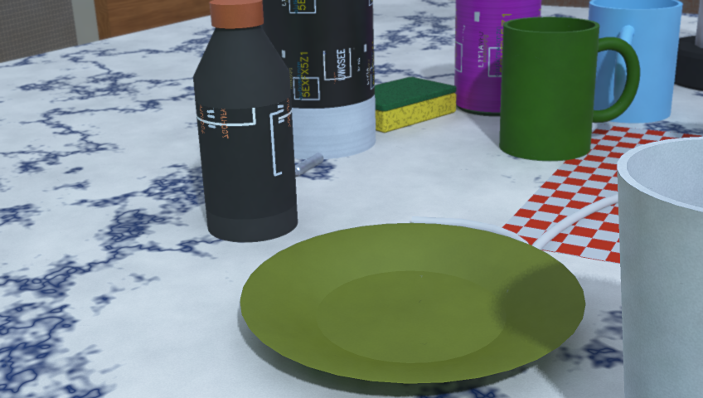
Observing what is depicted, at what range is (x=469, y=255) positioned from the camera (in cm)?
46.0

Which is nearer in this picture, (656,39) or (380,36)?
(656,39)

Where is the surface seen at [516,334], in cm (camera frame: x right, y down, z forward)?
(7.4, 6.1, 38.5)

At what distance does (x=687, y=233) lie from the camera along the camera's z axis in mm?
251

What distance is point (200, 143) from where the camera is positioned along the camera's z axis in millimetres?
507

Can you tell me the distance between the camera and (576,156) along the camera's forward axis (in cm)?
63.7

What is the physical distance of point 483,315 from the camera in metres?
0.412

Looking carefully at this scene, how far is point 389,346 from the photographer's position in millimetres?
388

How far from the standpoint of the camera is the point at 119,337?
1.345ft

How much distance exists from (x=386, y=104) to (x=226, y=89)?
0.249m

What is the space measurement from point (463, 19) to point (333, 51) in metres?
0.161

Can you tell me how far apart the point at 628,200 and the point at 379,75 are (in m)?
0.662

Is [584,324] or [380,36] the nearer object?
[584,324]

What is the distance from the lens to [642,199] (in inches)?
10.32

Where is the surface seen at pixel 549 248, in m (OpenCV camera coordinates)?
(0.113, 0.028, 0.490)

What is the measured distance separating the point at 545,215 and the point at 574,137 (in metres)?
0.116

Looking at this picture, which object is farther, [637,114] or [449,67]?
[449,67]
